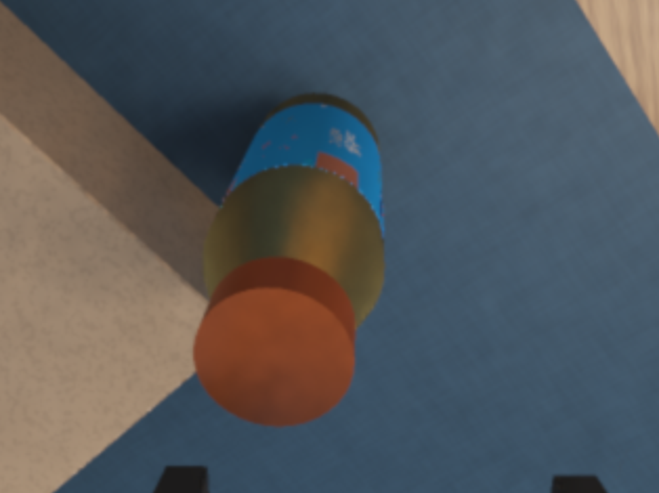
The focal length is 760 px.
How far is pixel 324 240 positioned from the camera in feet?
0.512

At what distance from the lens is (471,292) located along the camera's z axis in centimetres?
27.3

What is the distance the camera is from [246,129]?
0.252 meters

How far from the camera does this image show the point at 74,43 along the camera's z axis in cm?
24.3

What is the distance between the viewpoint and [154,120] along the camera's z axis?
253mm

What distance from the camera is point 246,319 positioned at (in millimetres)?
137

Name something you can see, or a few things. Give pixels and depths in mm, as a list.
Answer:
- bottle (292,265): 144 mm
